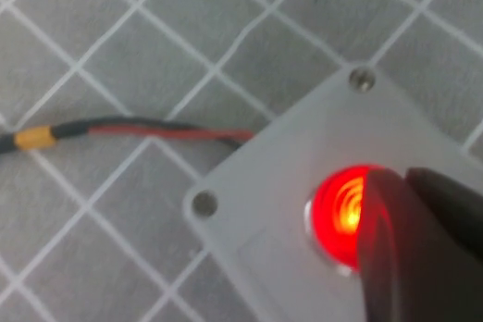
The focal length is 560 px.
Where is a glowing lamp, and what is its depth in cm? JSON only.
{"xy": [338, 213], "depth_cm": 14.0}
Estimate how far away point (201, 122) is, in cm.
24.1
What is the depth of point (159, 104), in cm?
24.7
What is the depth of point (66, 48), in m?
0.262
